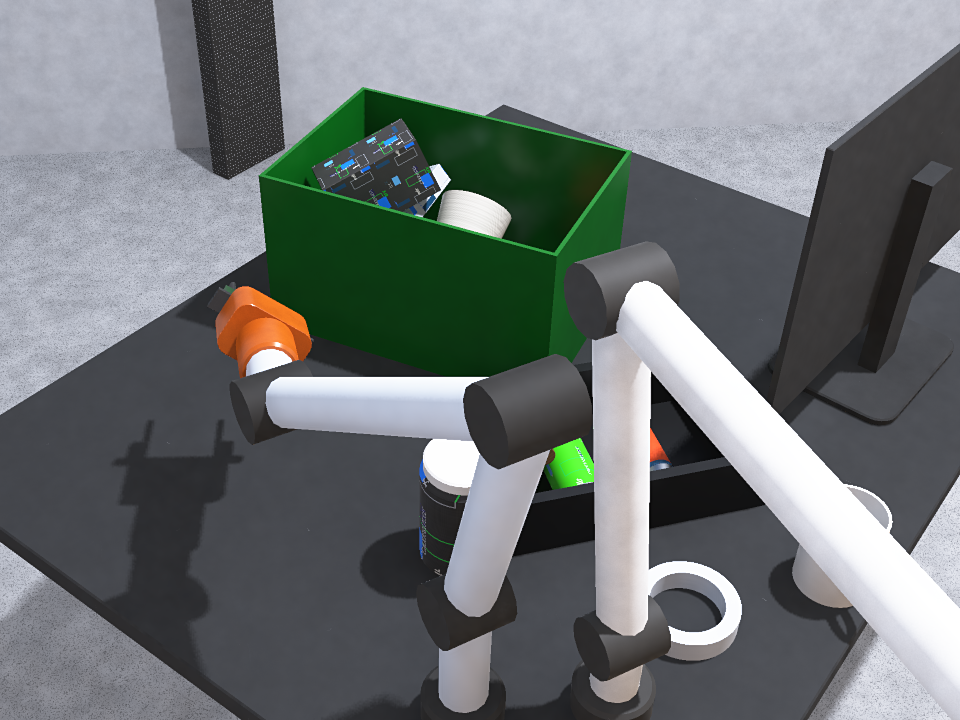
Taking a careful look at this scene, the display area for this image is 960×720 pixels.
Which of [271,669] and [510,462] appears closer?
[510,462]

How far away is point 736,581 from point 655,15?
2.435 meters

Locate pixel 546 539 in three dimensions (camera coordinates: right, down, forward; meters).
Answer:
(0.070, 0.189, 1.275)

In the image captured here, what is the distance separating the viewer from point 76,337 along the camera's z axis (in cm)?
275.3

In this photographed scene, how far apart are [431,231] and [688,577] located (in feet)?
1.564

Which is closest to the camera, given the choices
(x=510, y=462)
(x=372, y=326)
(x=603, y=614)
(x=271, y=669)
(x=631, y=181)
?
(x=510, y=462)

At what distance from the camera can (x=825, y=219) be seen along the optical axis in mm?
1185

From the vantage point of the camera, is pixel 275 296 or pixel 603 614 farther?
pixel 275 296

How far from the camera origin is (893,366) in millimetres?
1528

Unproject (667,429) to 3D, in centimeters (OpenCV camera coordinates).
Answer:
(22.2, 8.2, 143.4)

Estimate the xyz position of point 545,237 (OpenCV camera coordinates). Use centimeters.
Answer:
(8.9, -16.6, 163.6)

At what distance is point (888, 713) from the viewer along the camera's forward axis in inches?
80.10

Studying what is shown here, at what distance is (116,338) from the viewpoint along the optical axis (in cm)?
275.5

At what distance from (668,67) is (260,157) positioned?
119.1 cm

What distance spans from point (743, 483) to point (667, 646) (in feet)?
0.986

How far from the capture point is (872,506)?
1230 millimetres

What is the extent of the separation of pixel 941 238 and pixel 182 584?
105.7cm

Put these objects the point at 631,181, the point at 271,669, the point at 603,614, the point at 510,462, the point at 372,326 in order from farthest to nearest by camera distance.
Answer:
the point at 631,181 > the point at 372,326 > the point at 271,669 > the point at 603,614 > the point at 510,462

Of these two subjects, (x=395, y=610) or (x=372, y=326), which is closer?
(x=395, y=610)

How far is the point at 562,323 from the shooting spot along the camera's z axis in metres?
1.431

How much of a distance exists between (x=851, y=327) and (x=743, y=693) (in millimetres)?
492

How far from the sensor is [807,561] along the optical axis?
1226 millimetres

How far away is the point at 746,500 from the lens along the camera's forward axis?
133.1cm
